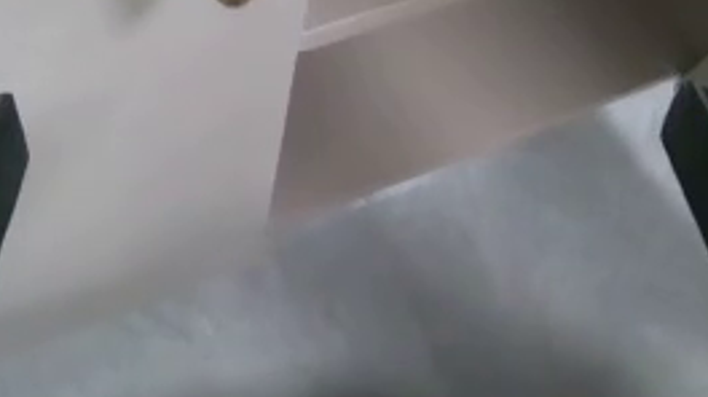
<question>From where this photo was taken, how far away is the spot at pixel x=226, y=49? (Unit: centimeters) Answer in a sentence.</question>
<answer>The spot at pixel x=226, y=49 appears at a camera distance of 31.2 centimeters.</answer>
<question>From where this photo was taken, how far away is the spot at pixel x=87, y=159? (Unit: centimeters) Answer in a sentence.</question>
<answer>The spot at pixel x=87, y=159 appears at a camera distance of 34.7 centimeters.</answer>
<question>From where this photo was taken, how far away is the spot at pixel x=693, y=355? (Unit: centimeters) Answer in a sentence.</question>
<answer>The spot at pixel x=693, y=355 appears at a camera distance of 78.5 centimeters.</answer>
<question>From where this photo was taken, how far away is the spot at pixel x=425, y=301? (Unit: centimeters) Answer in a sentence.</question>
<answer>The spot at pixel x=425, y=301 appears at a camera distance of 76.2 centimeters.</answer>
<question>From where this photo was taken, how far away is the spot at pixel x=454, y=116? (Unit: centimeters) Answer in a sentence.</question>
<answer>The spot at pixel x=454, y=116 appears at a camera distance of 66.6 centimeters.</answer>
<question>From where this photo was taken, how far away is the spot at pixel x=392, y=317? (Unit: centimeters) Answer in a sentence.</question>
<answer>The spot at pixel x=392, y=317 appears at a camera distance of 75.3 centimeters.</answer>
